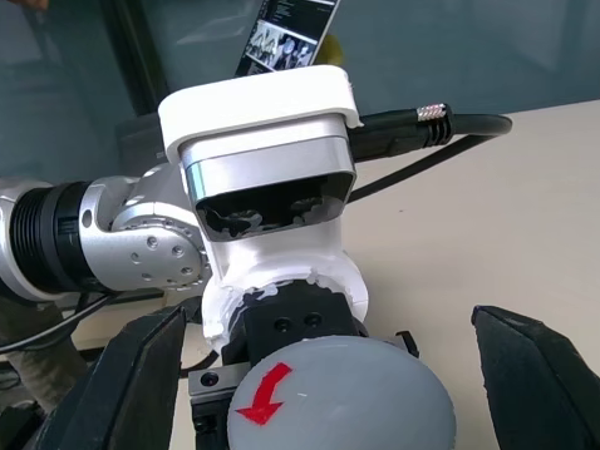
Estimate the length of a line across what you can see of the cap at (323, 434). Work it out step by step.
Actual span ~ 4.6 cm
Edge pixels: (227, 434), (455, 434)
Apparent span = 455 - 227 = 228 px
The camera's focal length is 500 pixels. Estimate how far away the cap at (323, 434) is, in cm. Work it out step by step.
Depth = focal length * actual span / apparent span = 500 * 4.6 / 228 = 10.1 cm
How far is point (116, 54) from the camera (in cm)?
113.1
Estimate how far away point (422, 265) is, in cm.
42.9
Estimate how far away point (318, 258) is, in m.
0.181
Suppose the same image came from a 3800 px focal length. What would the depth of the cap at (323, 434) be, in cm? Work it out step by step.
Depth = focal length * actual span / apparent span = 3800 * 4.6 / 228 = 76.7 cm
